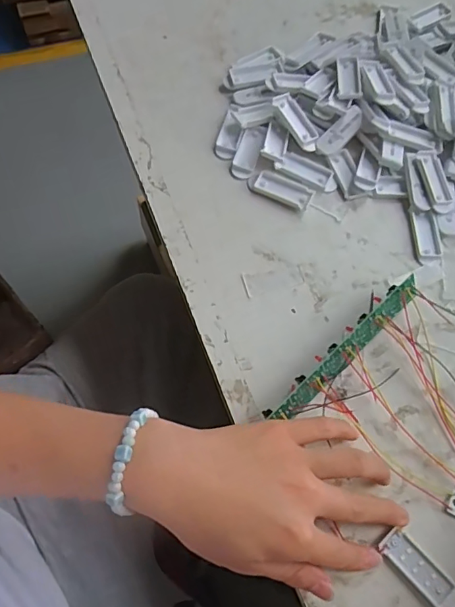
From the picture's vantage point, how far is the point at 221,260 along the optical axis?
410 millimetres

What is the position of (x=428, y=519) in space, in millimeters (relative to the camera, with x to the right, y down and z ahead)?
(138, 148, 335)

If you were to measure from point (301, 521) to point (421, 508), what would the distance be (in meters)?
0.117

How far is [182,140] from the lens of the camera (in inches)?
18.19

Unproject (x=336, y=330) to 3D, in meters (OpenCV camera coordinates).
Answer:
(0.085, 0.021, 0.389)

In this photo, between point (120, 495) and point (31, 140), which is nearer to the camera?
point (120, 495)

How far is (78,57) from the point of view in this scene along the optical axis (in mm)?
1630

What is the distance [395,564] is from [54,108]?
5.756ft

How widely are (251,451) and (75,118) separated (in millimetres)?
1688

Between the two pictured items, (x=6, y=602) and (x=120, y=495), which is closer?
(x=120, y=495)

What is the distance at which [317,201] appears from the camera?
17.14 inches

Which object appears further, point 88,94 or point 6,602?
point 88,94

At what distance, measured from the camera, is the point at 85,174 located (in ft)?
6.063

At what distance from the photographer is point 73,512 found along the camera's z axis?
46.2cm

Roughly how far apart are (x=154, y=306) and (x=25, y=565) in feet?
1.057

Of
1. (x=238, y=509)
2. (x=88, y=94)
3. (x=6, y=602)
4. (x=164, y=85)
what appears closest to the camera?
(x=238, y=509)

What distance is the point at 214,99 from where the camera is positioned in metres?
0.480

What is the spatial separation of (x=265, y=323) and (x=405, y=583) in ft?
0.663

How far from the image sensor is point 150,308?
0.627 meters

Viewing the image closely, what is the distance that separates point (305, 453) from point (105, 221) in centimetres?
171.8

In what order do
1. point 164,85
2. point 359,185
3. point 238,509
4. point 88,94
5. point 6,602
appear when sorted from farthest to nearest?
point 88,94
point 164,85
point 359,185
point 6,602
point 238,509

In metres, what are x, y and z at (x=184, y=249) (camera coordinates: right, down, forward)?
(-0.036, -0.045, 0.416)

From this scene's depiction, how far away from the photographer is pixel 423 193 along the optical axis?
1.430 ft
